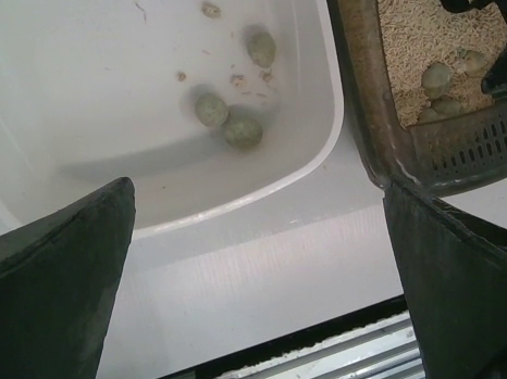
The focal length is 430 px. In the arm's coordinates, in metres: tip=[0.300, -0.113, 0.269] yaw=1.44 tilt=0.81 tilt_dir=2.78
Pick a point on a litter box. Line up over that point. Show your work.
Litter box: pixel (66, 41)
Spot straight below the gripper: (197, 132)
Gap right in the image ≈ -0.110 m
Gap up in the image ≈ 0.081 m
Image right, in the arm's axes = (cos(yaw), sin(yaw)) = (cos(1.44), sin(1.44)) = (0.130, 0.991)
Image up, in the arm's axes = (-sin(yaw), cos(yaw)) = (-0.991, 0.130)
Move = gap right · image right + gap up · image up = -0.110 · (0.130, 0.991) + 0.081 · (-0.991, 0.130) = (-0.095, -0.098) m
New position = tip + move = (0.300, -0.113) + (-0.095, -0.098) = (0.205, -0.211) m
Distance to move = √((-0.095)² + (-0.098)²) = 0.136 m
Lined up before the move (within 0.02 m)? 0.136 ≥ 0.02, so no
